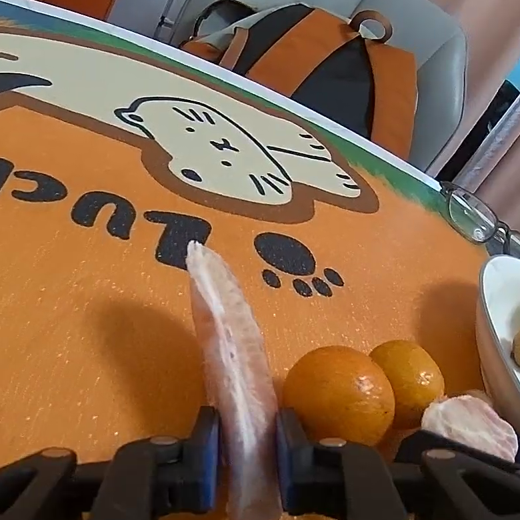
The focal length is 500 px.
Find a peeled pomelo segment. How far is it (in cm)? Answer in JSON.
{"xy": [238, 378], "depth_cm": 13.8}
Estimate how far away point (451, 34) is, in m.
0.686
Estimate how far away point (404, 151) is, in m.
0.655
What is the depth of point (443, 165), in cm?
158.9
